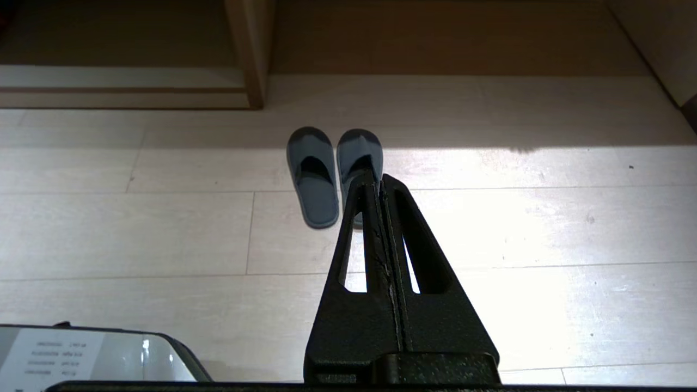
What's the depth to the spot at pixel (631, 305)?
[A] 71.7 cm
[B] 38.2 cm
A

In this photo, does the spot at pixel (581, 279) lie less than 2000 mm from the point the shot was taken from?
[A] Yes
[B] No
A

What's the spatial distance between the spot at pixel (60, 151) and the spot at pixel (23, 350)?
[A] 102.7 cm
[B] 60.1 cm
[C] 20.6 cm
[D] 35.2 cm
B

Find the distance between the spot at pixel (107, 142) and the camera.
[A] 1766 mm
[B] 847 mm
B

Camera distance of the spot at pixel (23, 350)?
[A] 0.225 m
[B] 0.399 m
B

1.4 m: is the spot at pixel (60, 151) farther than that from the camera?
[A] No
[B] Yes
A

